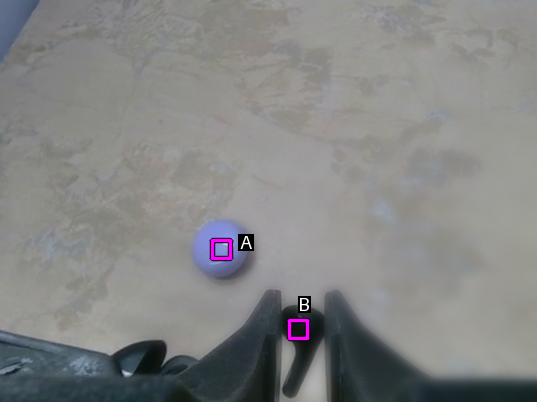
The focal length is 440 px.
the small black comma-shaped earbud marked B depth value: 145 mm
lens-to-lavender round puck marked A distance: 365 mm
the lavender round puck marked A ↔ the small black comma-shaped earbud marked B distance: 233 mm
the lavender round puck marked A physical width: 49 mm
